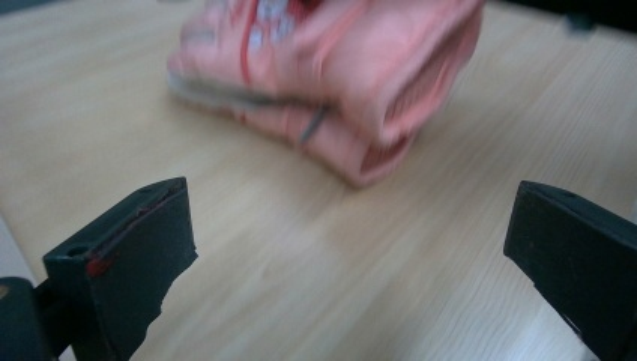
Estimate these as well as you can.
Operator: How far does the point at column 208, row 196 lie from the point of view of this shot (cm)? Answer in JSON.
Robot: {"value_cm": 19.9}
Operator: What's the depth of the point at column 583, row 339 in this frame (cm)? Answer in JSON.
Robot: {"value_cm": 7.0}
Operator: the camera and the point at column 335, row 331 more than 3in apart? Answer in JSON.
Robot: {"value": true}
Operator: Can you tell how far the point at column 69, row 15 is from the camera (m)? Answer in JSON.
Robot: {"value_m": 0.387}
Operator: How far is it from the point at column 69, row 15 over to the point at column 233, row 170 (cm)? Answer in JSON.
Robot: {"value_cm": 35.4}
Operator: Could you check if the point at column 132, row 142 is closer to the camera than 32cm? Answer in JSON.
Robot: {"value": true}
